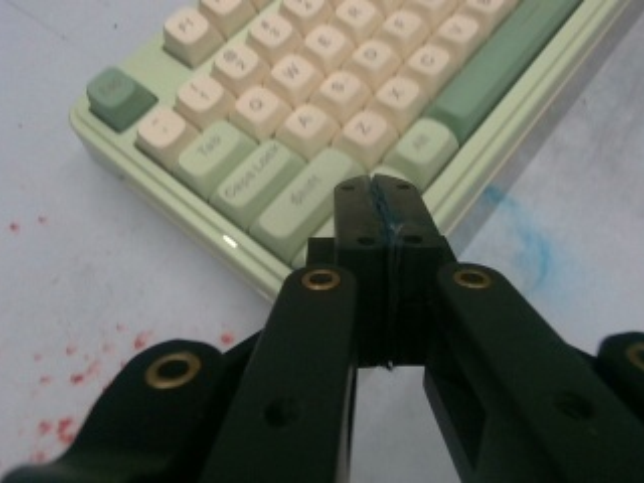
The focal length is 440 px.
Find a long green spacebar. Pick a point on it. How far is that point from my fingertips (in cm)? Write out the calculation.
Where the fingertips would meet: pixel (368, 223), depth ≈ 10.8 cm
Long green spacebar: pixel (471, 95), depth ≈ 15.3 cm
Ahead = object depth - fingertip depth = 15.3 - 10.8 = 4.5 cm
Right of the fingertips ≈ 3.8 cm
Down from the fingertips ≈ -4.7 cm
Straight-line distance = √(ahead² + right² + down²) = √(4.5² + 3.8² + (-4.7)²) = 7.5 cm
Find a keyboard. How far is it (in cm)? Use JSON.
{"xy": [284, 95], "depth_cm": 16.0}
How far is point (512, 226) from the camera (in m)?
0.161
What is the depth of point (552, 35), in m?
0.169
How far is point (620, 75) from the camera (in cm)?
18.4
